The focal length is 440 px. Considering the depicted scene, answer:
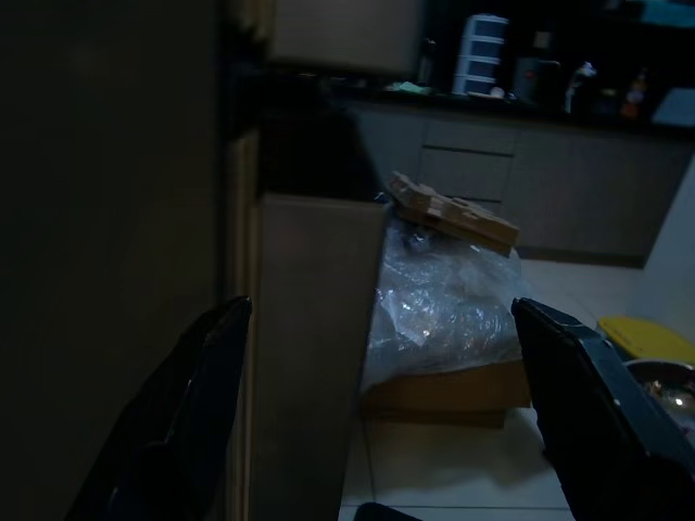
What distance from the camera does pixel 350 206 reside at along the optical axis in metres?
0.173

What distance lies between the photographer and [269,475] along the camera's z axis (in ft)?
0.781

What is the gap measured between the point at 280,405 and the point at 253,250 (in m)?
0.084

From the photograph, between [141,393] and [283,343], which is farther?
[283,343]

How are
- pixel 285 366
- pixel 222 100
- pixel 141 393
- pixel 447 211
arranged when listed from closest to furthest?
pixel 141 393
pixel 222 100
pixel 285 366
pixel 447 211

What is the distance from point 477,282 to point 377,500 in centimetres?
54.4

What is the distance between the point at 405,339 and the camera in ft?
3.065

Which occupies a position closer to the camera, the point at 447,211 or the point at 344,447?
the point at 344,447

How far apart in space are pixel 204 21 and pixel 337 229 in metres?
0.085

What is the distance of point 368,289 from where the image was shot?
0.624 ft

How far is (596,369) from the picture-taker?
7.4 cm

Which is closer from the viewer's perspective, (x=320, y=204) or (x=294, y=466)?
(x=320, y=204)

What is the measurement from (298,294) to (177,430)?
121 millimetres

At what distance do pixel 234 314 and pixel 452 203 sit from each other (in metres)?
1.051

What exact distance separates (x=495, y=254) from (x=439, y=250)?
0.154m

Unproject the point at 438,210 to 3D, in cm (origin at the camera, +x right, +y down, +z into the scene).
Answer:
(21.2, -12.2, 107.7)

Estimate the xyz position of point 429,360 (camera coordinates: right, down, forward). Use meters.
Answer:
(0.172, 0.220, 0.966)

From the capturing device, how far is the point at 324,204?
17.2 cm

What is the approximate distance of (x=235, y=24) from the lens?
14.2 centimetres

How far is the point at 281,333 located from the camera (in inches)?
7.75

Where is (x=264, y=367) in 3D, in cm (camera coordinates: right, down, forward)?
(-4.0, 5.0, 20.5)

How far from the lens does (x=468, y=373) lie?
1.033m

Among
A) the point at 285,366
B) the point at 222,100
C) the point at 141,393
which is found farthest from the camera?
the point at 285,366
